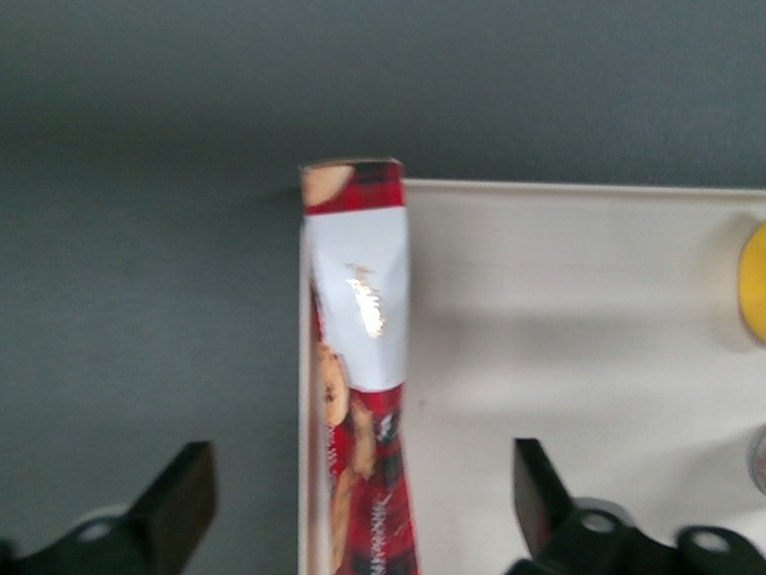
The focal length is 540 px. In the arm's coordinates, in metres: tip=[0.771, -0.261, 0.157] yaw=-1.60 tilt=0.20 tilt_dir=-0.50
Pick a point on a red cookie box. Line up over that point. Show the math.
Red cookie box: pixel (360, 390)
Where the gripper would land: (357, 414)
Error right in the image ≈ 0.001 m
Error up in the image ≈ 0.008 m
Image right, in the arm's axes = (cos(yaw), sin(yaw)) = (cos(-1.60), sin(-1.60)) = (-0.029, -1.000)
Image up, in the arm's axes = (-sin(yaw), cos(yaw)) = (1.000, -0.029)
Move = error right × image right + error up × image up = 0.001 × (-0.029, -1.000) + 0.008 × (1.000, -0.029) = (0.008, -0.001) m
New position = tip + move = (0.771, -0.261) + (0.008, -0.001) = (0.779, -0.262) m
Length of the move = √(0.008² + (-0.001)²) = 0.008 m
Lined up before moving (within 0.02 m)? 0.008 < 0.02, so yes
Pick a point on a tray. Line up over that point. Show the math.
Tray: pixel (575, 377)
Where the gripper would land: (357, 414)
Error right in the image ≈ 0.135 m
Error up in the image ≈ -0.011 m, ignoring height (the point only appears above the landing spot because of the viewpoint)
Image right, in the arm's axes = (cos(yaw), sin(yaw)) = (cos(-1.60), sin(-1.60)) = (-0.029, -1.000)
Image up, in the arm's axes = (-sin(yaw), cos(yaw)) = (1.000, -0.029)
Move = error right × image right + error up × image up = 0.135 × (-0.029, -1.000) + (-0.011) × (1.000, -0.029) = (-0.015, -0.135) m
New position = tip + move = (0.771, -0.261) + (-0.015, -0.135) = (0.756, -0.396) m
Length of the move = √((-0.015)² + (-0.135)²) = 0.136 m
Lined up before moving (within 0.02 m)? 0.136 ≥ 0.02, so no
